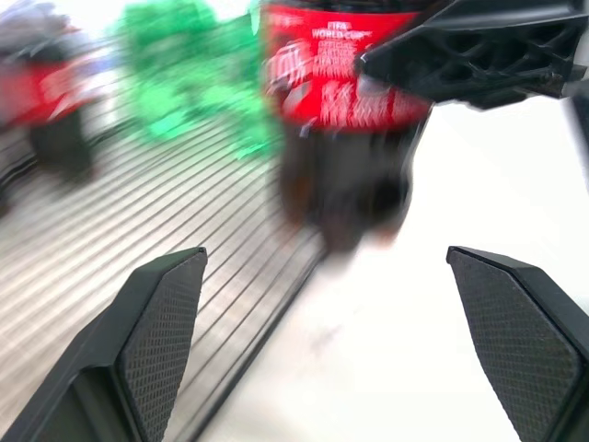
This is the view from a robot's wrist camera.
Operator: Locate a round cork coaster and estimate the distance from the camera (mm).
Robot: Round cork coaster not found
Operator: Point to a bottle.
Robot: (340,120)
